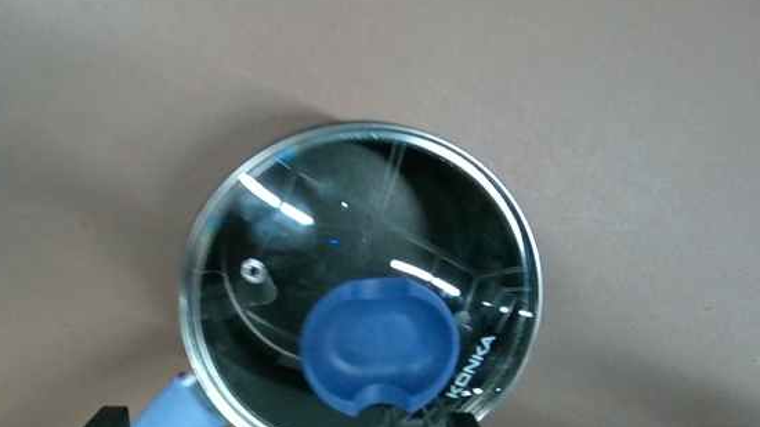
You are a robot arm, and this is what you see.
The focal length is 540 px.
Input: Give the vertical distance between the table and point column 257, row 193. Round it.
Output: 3 inches
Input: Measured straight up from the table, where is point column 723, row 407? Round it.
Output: 0 inches
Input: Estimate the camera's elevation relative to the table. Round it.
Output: 13 inches
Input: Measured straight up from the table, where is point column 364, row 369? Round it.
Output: 5 inches
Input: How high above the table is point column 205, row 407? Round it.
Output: 3 inches
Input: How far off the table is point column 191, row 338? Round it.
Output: 3 inches
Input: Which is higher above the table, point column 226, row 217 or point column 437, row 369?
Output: Point column 437, row 369
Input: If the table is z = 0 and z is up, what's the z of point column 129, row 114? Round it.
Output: 0 inches
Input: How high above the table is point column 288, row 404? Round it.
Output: 3 inches
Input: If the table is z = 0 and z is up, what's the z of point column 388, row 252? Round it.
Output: 1 inch
